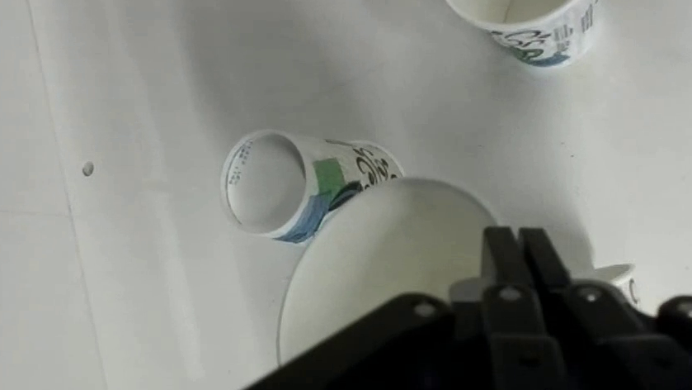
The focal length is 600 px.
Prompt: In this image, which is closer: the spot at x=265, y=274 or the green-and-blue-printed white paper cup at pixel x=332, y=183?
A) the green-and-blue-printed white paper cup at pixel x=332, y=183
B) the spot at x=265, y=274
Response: A) the green-and-blue-printed white paper cup at pixel x=332, y=183

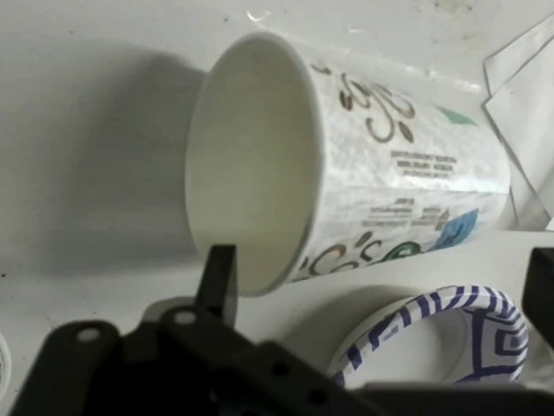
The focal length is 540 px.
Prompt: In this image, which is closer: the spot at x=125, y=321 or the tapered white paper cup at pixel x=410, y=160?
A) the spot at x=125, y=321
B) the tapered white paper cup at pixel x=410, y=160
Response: B) the tapered white paper cup at pixel x=410, y=160

